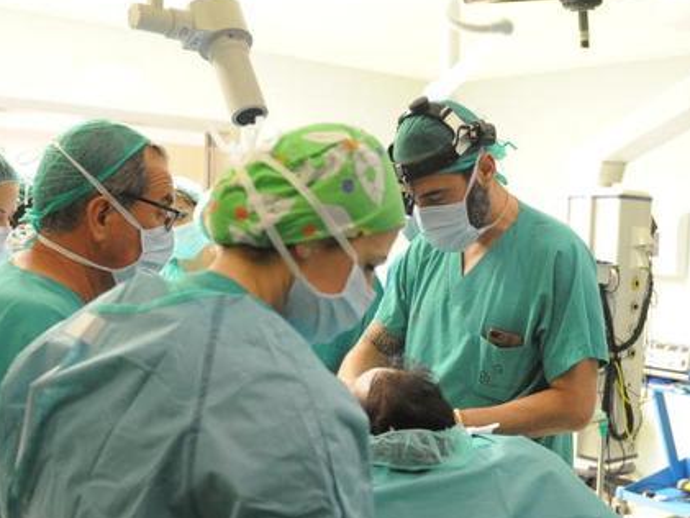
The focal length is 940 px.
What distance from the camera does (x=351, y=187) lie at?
41.1 inches

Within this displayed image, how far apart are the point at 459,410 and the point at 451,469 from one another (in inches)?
22.7

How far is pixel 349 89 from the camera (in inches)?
236

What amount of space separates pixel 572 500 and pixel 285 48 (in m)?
4.50

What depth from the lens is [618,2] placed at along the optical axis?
12.5 ft

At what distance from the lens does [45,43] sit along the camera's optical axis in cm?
489

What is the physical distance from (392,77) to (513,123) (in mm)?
865

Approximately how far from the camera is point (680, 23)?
2.69 meters

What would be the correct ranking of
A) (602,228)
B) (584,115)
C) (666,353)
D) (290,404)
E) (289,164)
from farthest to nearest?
1. (584,115)
2. (666,353)
3. (602,228)
4. (289,164)
5. (290,404)

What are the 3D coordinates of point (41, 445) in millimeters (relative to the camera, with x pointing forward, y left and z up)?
(922, 281, -176)

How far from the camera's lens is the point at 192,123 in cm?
533

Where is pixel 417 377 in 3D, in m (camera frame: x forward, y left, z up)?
(1.40, -0.11, -0.18)

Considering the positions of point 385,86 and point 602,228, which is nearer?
point 602,228

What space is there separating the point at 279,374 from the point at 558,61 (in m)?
4.88

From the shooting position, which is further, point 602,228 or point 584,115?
point 584,115

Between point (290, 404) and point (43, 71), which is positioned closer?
point (290, 404)

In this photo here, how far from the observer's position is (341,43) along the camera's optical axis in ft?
17.2

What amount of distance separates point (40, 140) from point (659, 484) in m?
3.70

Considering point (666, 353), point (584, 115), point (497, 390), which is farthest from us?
point (584, 115)

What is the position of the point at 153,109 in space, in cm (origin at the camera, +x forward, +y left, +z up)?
(522, 100, 79)

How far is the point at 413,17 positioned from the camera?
4.44m

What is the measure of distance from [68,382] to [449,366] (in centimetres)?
112

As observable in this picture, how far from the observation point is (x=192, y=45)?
1743mm
